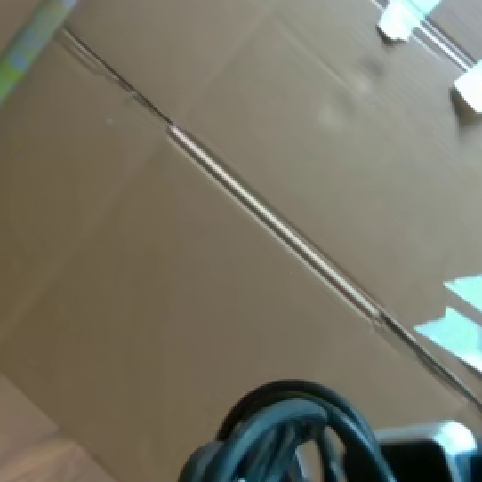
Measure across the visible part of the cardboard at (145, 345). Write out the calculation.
True size ≈ 41.6 cm
Opposite edges: (66, 430), (261, 223)
Size in pixels = √((261 - 66)² + (430 - 223)²) = 284 px
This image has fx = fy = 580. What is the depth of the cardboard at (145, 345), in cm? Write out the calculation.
Depth = focal length × true size / size in pixels = 580 × 41.6 / 284 = 85.0 cm
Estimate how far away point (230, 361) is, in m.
0.81
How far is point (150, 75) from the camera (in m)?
0.79
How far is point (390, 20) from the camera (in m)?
0.74
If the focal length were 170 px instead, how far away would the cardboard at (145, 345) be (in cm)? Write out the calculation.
Depth = focal length × true size / size in pixels = 170 × 41.6 / 284 = 24.9 cm
